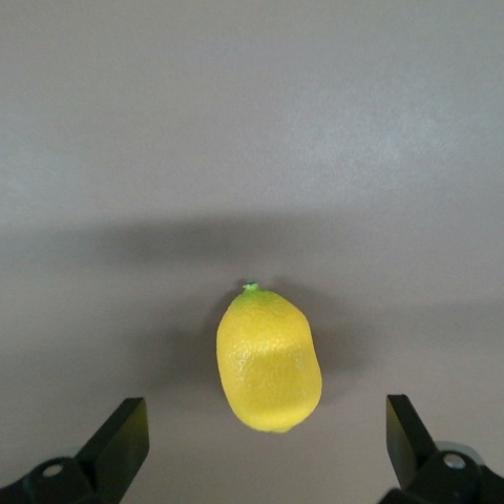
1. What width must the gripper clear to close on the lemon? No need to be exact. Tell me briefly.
Just about 0.06 m.
